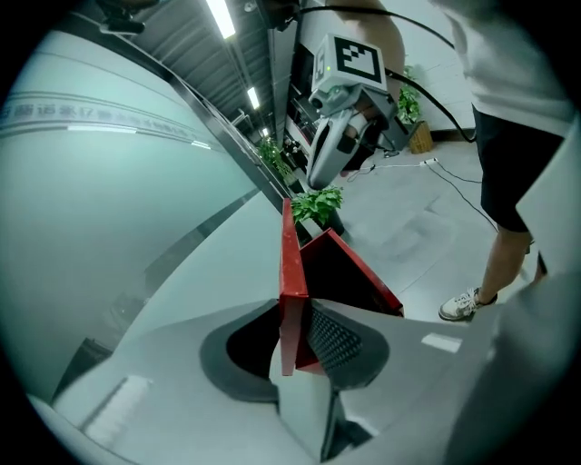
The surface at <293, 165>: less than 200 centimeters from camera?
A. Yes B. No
B
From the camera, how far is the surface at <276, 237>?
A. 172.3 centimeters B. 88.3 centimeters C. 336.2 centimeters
B
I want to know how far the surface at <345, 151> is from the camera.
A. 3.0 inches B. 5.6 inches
B
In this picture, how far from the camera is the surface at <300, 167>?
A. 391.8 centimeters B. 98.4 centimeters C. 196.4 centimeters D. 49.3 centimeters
A
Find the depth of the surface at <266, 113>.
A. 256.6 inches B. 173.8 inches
B
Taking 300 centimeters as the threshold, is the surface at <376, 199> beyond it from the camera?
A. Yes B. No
B
